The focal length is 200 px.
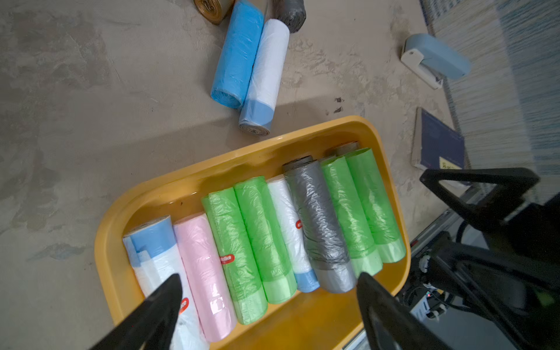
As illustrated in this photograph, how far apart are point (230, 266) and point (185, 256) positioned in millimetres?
50

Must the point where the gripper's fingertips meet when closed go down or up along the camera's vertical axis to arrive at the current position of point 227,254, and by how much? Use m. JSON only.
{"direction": "down", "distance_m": 0.040}

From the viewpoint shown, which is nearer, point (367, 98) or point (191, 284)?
point (191, 284)

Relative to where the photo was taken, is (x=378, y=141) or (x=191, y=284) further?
(x=378, y=141)

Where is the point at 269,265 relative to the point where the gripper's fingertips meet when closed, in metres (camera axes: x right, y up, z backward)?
(-0.001, -0.059, -0.144)

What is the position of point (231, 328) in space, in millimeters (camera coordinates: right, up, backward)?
(-44, -168, -220)

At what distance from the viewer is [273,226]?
0.246 meters

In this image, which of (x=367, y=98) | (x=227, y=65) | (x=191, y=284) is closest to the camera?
(x=191, y=284)

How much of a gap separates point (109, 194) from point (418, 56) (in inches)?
23.19

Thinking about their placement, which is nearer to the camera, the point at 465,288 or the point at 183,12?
the point at 465,288

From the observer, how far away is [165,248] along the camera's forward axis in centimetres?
19.8

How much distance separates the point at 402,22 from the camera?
1.456 feet

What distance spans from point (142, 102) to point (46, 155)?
0.346ft

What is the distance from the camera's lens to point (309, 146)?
31.1 cm

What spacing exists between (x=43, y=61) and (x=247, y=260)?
298 millimetres

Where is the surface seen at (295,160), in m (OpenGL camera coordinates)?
(0.039, 0.013, -0.301)

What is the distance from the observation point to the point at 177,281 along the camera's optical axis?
0.089 meters

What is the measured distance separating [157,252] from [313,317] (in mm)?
221

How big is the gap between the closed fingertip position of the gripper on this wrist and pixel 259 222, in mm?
143

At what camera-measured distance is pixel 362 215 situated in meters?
0.250

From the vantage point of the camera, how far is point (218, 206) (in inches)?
8.64

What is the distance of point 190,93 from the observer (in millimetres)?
259

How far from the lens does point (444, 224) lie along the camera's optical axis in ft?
1.487

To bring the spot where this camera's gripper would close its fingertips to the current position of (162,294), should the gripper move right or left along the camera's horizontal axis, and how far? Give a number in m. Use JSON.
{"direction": "left", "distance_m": 0.044}

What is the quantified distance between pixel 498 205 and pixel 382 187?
0.335 ft

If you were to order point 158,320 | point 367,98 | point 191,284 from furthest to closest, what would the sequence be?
1. point 367,98
2. point 191,284
3. point 158,320

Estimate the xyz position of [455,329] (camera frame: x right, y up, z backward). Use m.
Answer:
(0.419, -0.339, -0.443)
